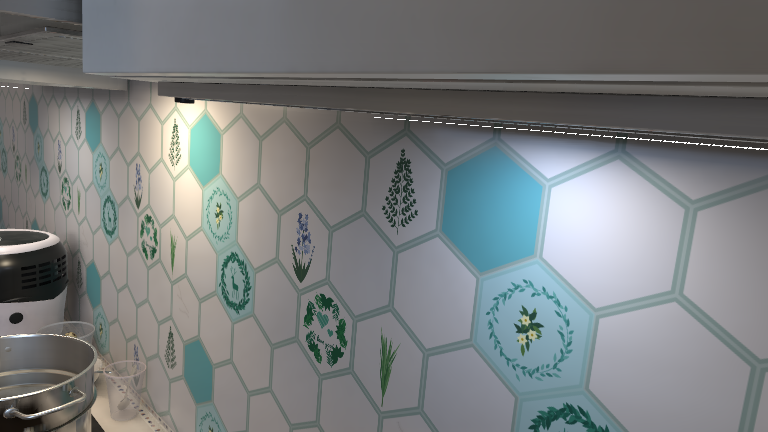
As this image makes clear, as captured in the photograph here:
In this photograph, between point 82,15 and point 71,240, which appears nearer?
point 82,15

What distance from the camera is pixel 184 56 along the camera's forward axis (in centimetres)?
32.6

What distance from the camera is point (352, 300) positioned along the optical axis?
0.75 metres

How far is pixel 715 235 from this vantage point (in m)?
0.43

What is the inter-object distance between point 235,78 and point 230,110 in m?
0.66

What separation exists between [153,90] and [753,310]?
3.688ft

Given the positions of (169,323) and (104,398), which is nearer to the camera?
(169,323)

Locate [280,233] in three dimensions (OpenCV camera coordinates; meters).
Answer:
(-0.158, 0.027, 0.865)

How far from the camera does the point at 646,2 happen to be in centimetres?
13.9

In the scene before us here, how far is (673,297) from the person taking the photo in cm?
45.6

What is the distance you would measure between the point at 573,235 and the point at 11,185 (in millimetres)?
2392

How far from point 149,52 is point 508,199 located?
0.35 meters

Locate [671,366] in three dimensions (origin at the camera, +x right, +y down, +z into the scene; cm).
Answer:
(23.3, 12.2, 46.0)

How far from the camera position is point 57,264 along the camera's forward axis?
5.036ft

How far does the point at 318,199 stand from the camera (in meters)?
0.79

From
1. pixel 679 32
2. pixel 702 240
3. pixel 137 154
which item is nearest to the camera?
pixel 679 32

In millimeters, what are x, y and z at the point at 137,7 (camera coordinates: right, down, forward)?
(-161, -137, 372)

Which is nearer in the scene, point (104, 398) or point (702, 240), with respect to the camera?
point (702, 240)

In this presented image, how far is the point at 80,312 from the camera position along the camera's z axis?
1.66 metres

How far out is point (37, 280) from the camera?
4.840 feet

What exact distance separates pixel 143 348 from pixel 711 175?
123.4 cm

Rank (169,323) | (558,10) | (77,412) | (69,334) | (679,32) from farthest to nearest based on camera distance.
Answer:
1. (69,334)
2. (169,323)
3. (77,412)
4. (558,10)
5. (679,32)

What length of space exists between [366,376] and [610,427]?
1.068ft
